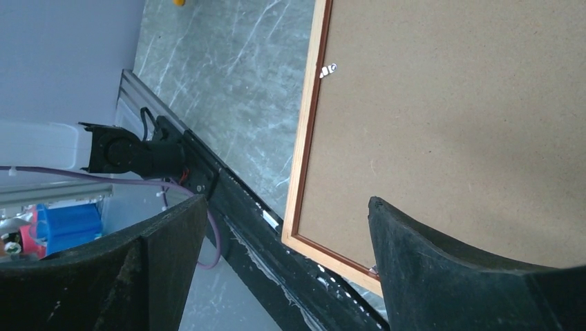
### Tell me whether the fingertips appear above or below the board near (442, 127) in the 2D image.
Below.

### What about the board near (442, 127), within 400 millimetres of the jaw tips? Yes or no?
Yes.

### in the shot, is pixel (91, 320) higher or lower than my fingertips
Lower.

